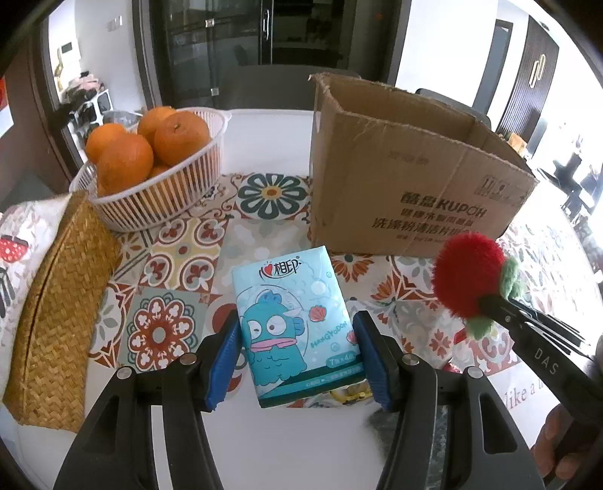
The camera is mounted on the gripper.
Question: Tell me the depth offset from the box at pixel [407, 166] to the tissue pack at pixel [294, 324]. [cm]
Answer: -4.6

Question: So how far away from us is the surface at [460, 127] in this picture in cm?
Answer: 22.7

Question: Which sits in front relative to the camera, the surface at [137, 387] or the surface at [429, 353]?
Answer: surface at [137, 387]

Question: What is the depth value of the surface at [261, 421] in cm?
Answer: 15.1

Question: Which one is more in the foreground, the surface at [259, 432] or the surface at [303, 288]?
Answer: surface at [303, 288]

